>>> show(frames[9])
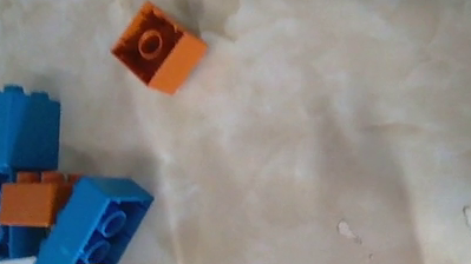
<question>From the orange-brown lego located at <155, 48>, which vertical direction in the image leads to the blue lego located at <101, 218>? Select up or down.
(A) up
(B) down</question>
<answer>(B)</answer>
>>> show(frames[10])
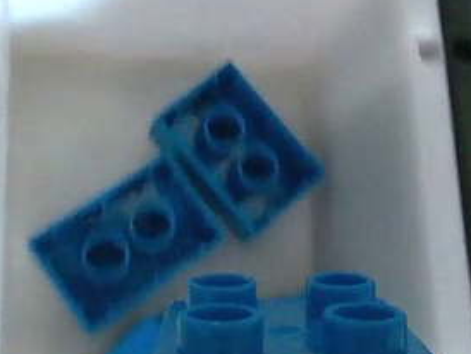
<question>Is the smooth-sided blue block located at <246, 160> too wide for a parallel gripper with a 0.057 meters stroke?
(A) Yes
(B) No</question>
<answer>(B)</answer>
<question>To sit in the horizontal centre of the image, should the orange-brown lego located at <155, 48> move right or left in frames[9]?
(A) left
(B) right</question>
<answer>(B)</answer>
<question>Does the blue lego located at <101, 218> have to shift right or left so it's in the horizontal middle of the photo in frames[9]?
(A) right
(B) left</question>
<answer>(A)</answer>
